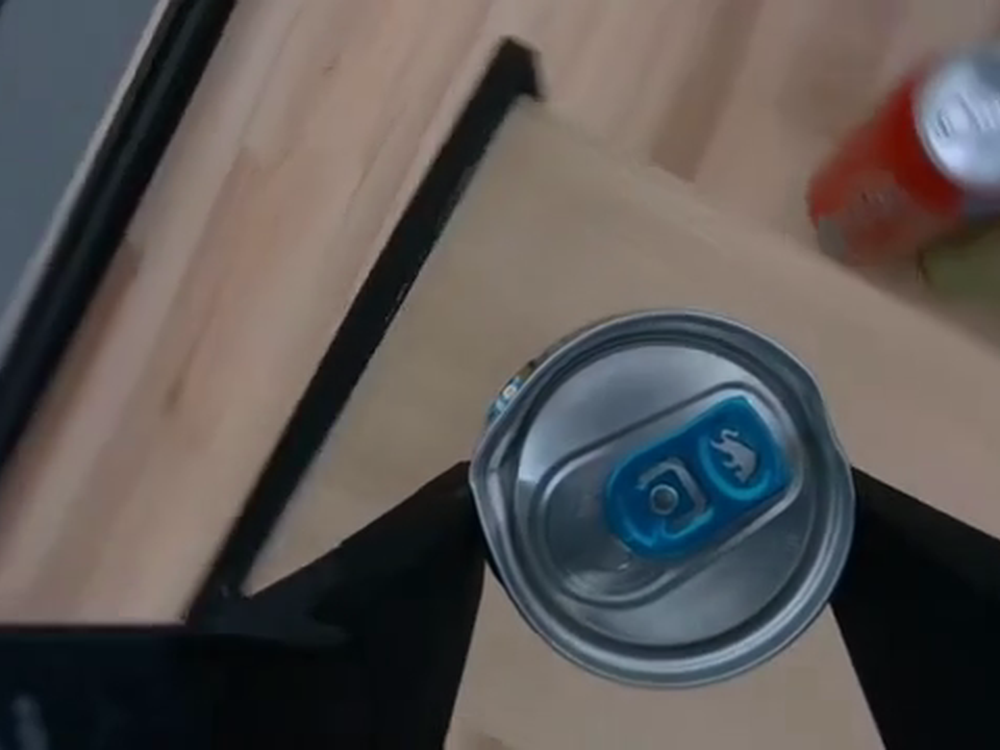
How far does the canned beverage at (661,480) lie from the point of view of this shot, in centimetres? 8.9 cm
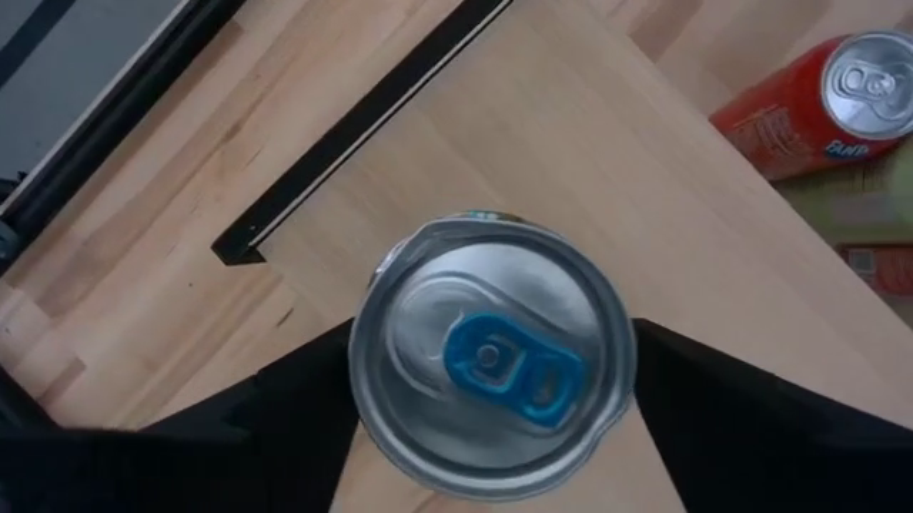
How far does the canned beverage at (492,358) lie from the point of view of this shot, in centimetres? 9.1 cm
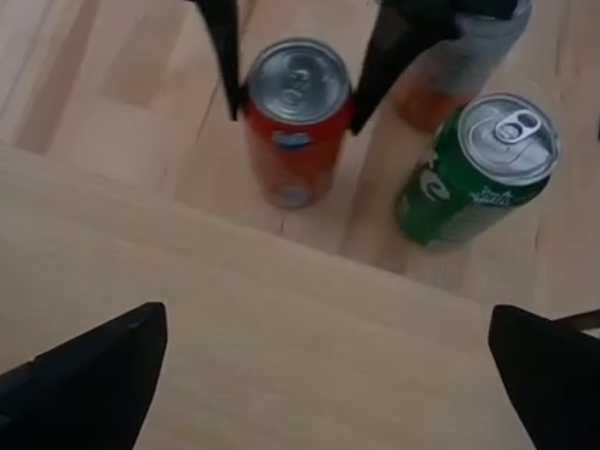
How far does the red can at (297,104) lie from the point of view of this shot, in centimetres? 24.2 cm
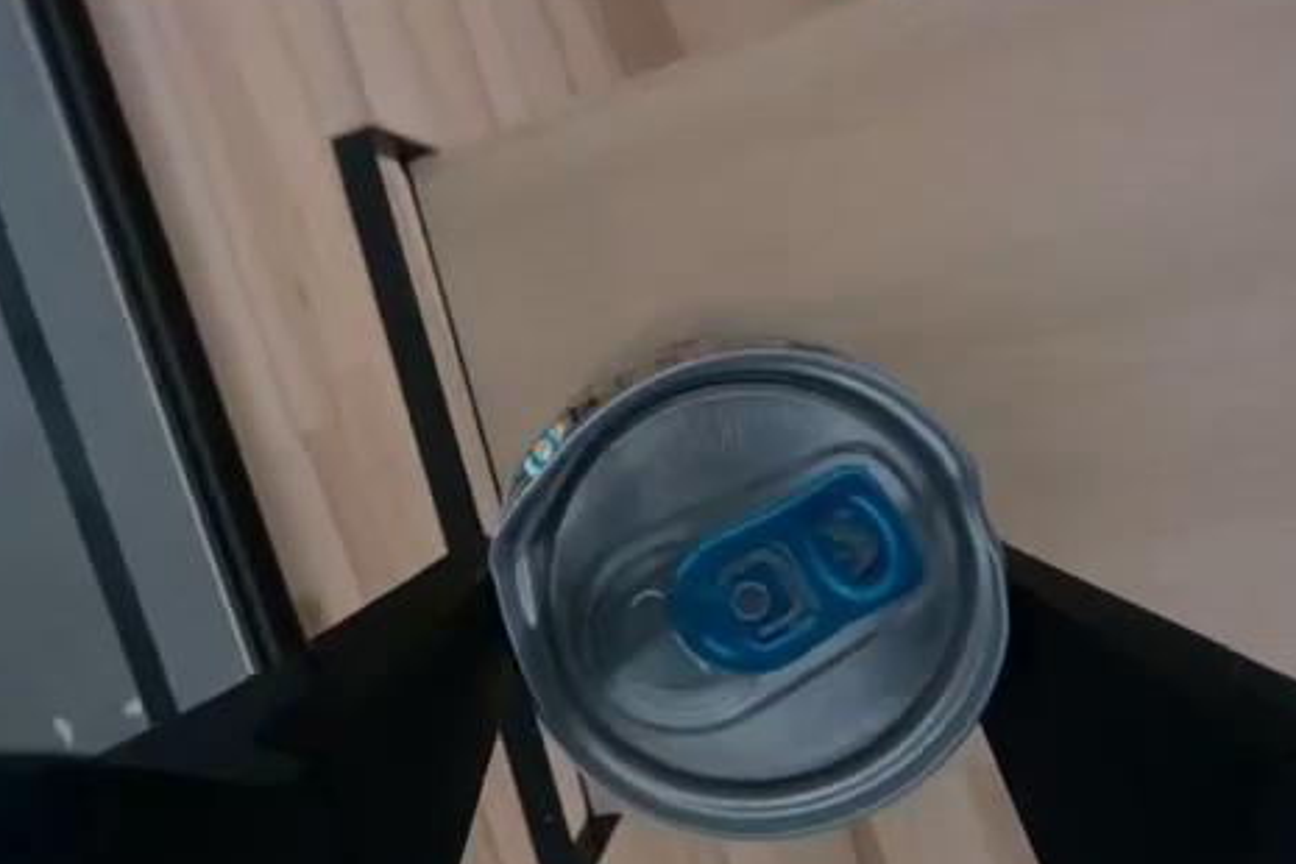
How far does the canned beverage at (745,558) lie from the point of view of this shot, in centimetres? 8.7 cm
